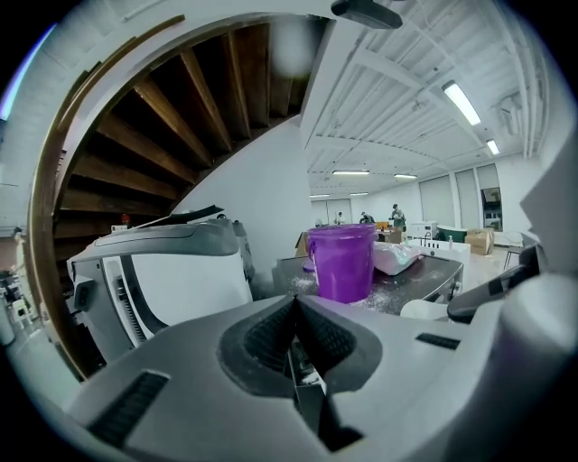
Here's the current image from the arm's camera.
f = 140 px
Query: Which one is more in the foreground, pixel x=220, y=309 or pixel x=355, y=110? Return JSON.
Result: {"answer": "pixel x=220, y=309"}
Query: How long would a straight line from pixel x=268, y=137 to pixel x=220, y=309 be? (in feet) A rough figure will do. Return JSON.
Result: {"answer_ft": 6}
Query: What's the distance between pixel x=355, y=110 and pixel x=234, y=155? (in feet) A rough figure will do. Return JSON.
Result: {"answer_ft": 6}
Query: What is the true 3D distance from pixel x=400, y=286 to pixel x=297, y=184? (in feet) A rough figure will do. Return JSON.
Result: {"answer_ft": 5}
